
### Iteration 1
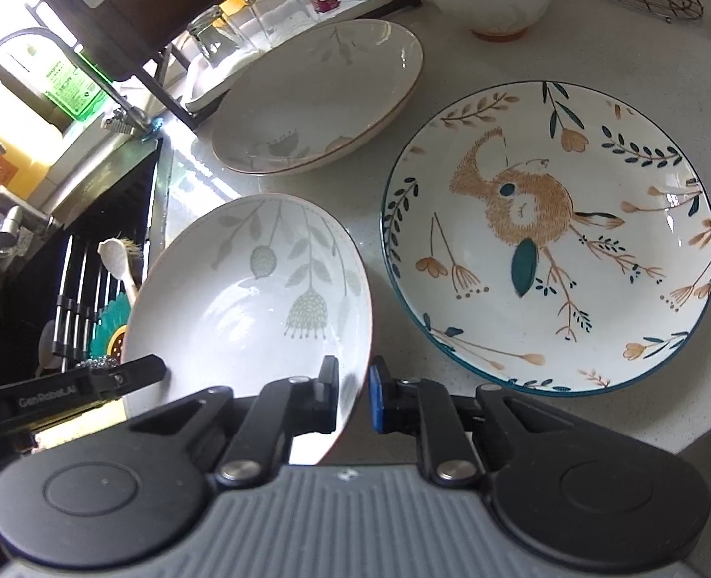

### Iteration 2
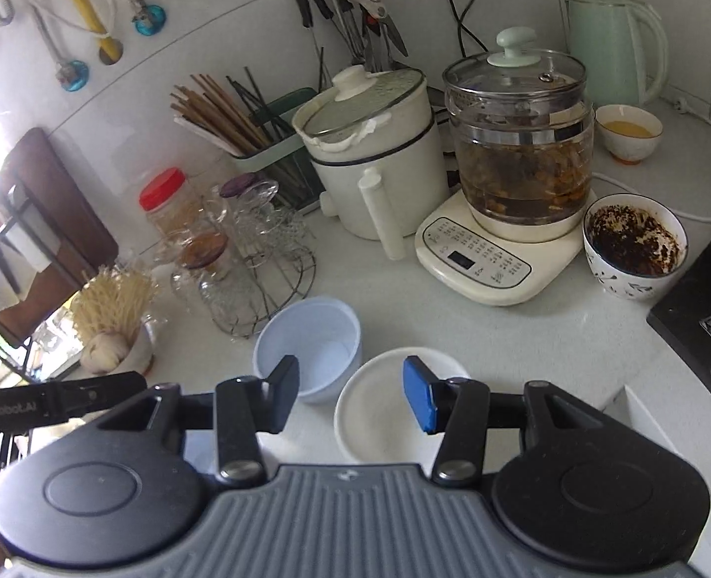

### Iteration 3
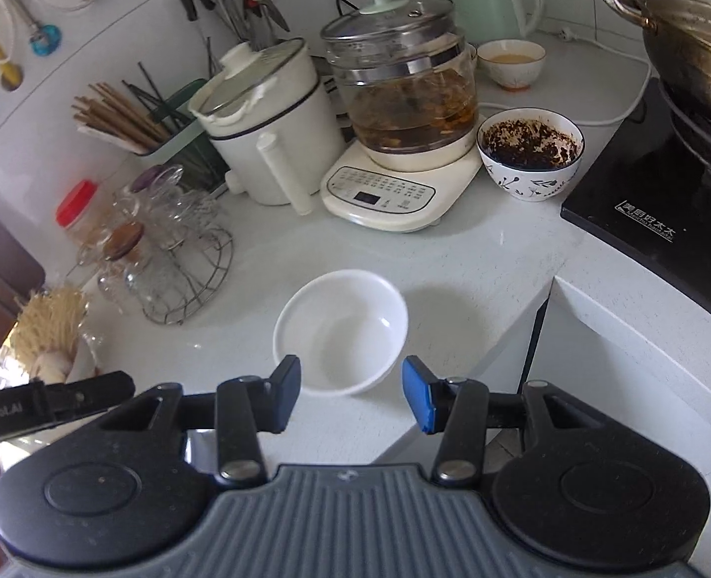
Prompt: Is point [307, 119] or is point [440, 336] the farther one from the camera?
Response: point [307, 119]

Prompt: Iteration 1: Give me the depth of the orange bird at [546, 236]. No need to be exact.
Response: 17 cm

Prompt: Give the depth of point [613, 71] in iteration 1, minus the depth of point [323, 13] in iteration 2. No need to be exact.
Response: -25 cm

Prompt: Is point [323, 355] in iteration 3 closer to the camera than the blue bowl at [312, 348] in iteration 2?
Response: yes

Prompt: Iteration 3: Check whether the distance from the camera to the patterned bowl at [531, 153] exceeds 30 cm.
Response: yes

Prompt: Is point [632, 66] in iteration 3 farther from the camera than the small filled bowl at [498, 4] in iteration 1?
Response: yes

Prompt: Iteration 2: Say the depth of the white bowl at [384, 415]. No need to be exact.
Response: 32 cm

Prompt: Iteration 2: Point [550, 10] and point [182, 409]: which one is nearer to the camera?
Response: point [182, 409]

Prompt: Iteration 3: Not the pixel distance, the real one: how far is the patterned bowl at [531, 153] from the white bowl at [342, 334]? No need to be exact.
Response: 31 cm

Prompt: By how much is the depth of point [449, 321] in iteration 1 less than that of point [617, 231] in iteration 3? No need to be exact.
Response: 13 cm

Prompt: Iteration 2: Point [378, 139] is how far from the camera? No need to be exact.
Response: 37 cm

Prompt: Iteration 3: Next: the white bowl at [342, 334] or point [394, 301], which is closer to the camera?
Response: point [394, 301]

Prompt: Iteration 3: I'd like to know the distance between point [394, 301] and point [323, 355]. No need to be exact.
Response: 9 cm

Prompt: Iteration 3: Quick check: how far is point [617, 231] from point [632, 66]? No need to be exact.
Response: 47 cm

